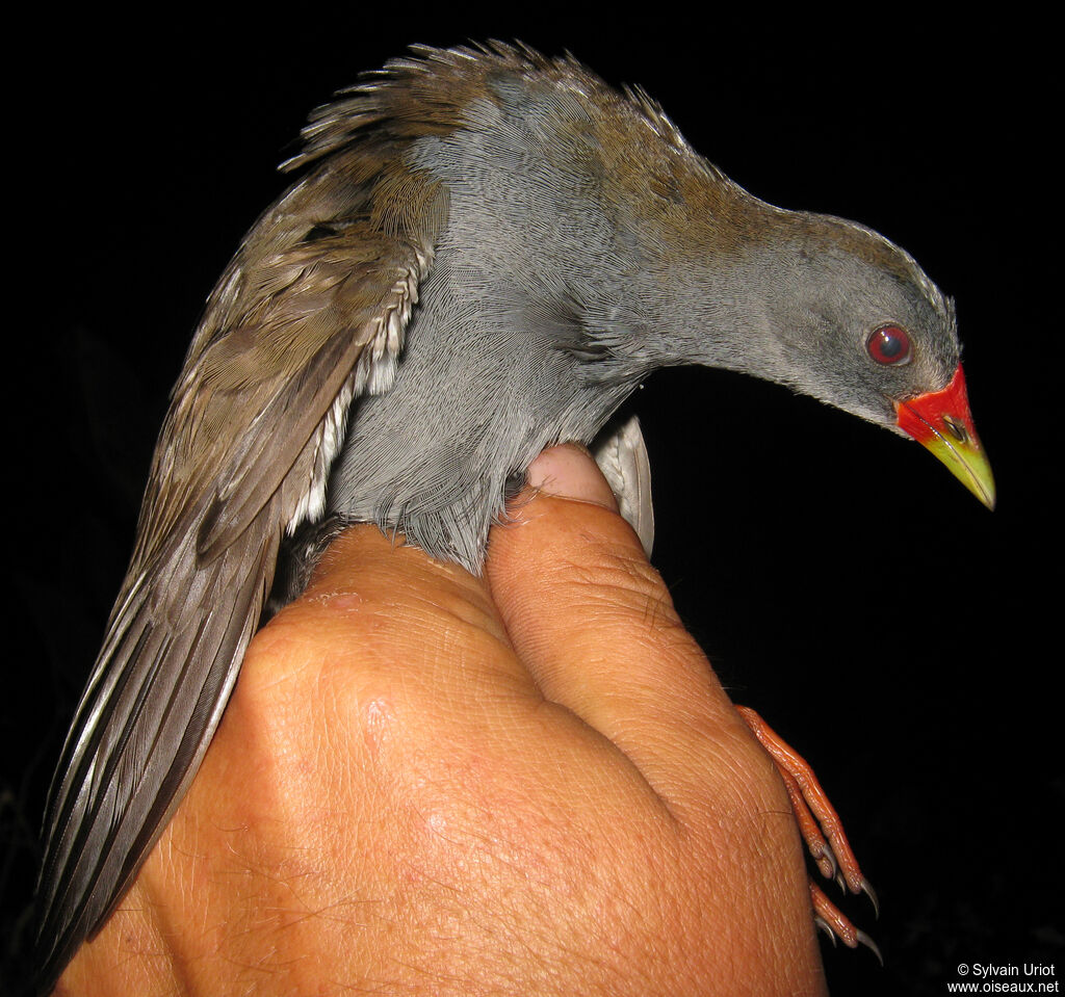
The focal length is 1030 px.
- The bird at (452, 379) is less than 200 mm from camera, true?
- yes
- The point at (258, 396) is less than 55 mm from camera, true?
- no
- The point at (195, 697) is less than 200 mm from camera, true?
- yes
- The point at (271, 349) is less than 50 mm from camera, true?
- no
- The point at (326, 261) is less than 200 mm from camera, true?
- yes
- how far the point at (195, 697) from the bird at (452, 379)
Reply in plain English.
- Straight-line distance, the point at (195, 697) to the bird at (452, 379): 50 mm.
